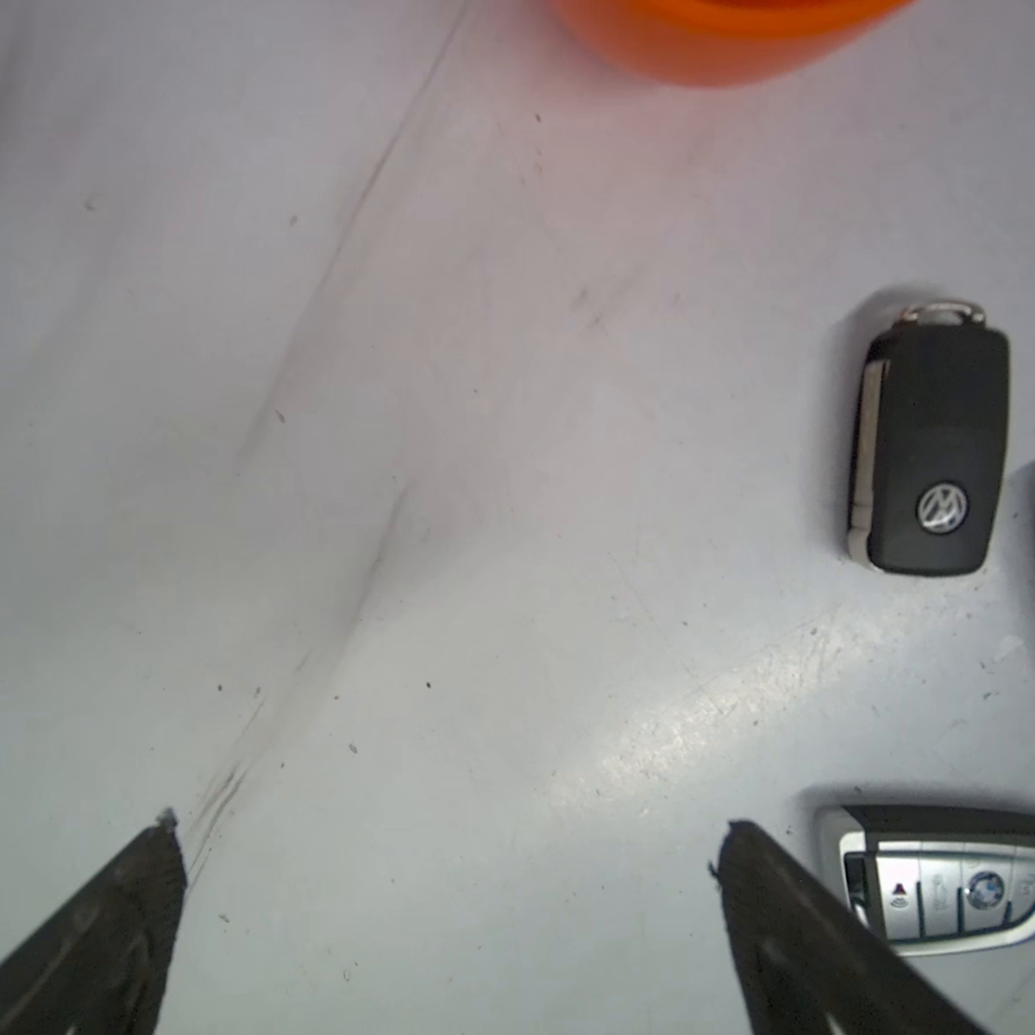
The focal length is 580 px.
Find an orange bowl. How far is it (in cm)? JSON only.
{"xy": [679, 40], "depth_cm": 11.0}
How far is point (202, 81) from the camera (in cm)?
16.2
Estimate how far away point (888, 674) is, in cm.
17.6
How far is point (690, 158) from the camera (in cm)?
16.0
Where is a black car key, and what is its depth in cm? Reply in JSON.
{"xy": [931, 436], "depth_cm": 15.2}
